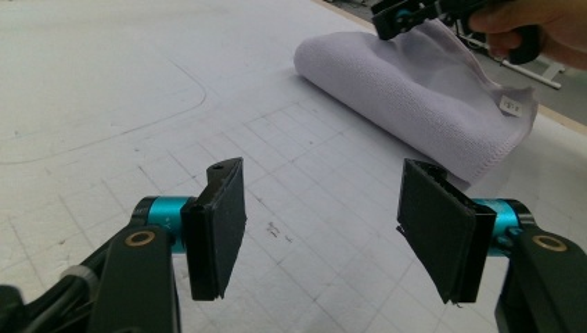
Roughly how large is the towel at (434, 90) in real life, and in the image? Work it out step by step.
Physical size ≈ 16.6 cm
Edges: (344, 31), (518, 145)
Size in pixels = √((518 − 344)² + (145 − 31)²) = 208 px
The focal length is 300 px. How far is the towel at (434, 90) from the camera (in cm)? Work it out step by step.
Depth = focal length × physical size / size in pixels = 300 × 16.6 / 208 = 23.9 cm
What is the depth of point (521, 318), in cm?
6.3
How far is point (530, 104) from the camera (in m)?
0.24
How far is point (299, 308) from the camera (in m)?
0.13
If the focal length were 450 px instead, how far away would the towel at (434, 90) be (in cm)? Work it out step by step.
Depth = focal length × physical size / size in pixels = 450 × 16.6 / 208 = 35.9 cm
